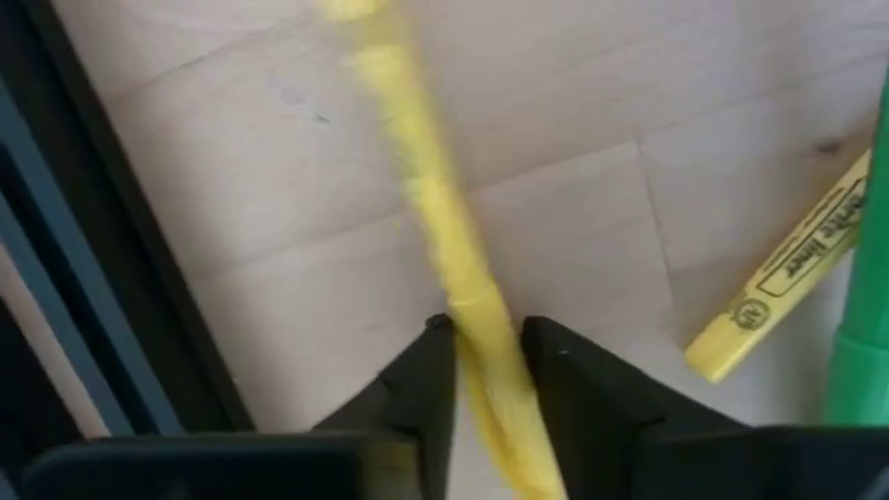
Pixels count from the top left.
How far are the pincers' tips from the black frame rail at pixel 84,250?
About 90 mm.
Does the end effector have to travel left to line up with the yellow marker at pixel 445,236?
yes
